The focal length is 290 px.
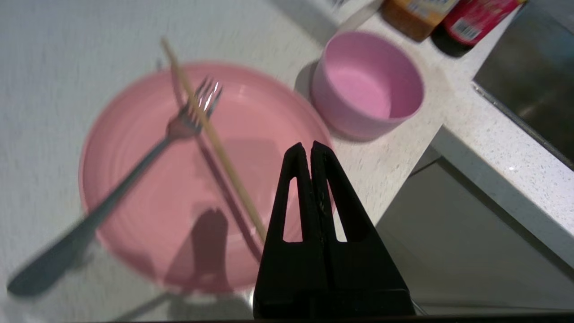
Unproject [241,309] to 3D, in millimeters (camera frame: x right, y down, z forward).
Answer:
(-36, 115, 231)

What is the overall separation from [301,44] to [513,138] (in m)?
0.333

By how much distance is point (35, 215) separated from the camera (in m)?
0.222

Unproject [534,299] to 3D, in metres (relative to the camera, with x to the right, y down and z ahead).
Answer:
(0.447, 0.241, 0.520)

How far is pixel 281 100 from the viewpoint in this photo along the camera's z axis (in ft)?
1.003

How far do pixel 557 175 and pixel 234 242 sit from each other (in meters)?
0.461

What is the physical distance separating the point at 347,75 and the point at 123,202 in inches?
11.01

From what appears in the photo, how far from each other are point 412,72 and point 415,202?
283 millimetres

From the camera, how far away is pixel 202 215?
0.252 m

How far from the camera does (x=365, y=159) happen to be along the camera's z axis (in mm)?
332

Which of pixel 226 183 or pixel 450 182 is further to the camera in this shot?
pixel 450 182

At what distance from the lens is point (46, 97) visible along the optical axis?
0.267m

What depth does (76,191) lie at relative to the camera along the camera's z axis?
0.238m

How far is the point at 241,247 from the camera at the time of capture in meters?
0.242

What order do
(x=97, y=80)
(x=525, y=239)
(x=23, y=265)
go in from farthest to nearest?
(x=525, y=239), (x=97, y=80), (x=23, y=265)

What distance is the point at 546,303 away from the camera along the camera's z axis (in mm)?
509

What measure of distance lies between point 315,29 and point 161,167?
25.5 centimetres

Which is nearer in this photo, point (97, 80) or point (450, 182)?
point (97, 80)

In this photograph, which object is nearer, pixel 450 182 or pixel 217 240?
pixel 217 240

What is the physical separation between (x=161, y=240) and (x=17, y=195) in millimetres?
116

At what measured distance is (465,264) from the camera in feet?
1.860

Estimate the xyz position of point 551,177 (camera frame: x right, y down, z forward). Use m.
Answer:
(0.370, 0.016, 0.403)

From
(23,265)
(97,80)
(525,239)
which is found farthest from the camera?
(525,239)
